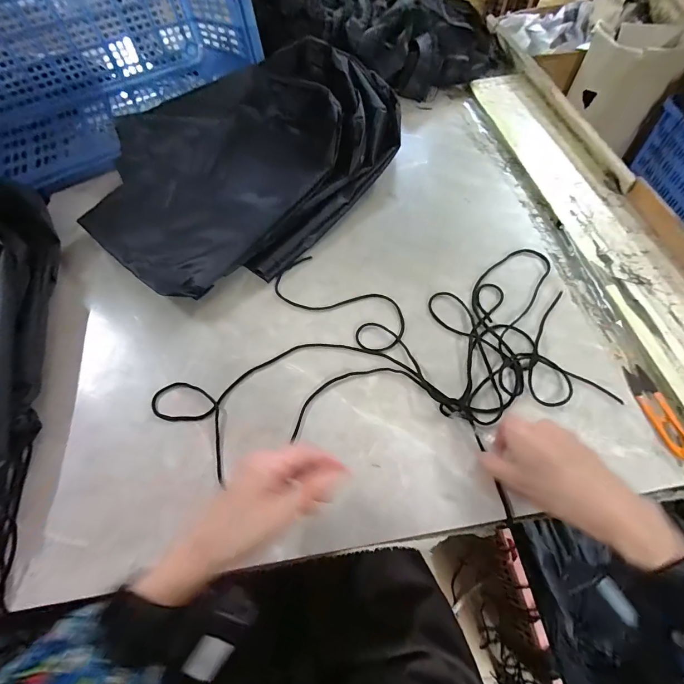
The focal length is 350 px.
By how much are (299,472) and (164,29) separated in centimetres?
94.8

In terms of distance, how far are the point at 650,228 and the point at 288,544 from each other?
1.986ft

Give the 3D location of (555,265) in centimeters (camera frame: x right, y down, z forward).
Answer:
(28.9, -10.3, 46.7)

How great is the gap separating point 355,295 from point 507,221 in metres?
0.255

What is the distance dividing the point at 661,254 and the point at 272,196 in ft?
1.750

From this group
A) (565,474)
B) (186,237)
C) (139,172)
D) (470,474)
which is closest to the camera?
(565,474)

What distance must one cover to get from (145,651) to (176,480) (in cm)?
15.7

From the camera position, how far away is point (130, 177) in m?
0.549

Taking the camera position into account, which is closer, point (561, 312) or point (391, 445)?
point (391, 445)

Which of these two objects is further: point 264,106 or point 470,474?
point 264,106

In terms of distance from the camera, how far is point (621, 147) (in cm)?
134.4

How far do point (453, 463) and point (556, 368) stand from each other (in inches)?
6.60

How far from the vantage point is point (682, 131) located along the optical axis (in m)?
1.150

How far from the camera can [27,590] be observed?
1.053ft

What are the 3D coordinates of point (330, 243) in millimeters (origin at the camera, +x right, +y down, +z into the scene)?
(-17, -145, 508)

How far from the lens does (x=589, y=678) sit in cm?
60.3

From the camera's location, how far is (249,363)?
0.430 m

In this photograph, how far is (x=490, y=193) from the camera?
536mm

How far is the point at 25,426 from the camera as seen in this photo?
1.236ft

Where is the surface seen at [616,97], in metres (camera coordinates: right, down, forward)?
(0.912, -0.812, 1.146)

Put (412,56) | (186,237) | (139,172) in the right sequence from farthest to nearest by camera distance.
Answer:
(412,56) > (139,172) > (186,237)

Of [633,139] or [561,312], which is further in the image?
[633,139]

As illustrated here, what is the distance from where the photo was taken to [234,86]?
1.982 feet
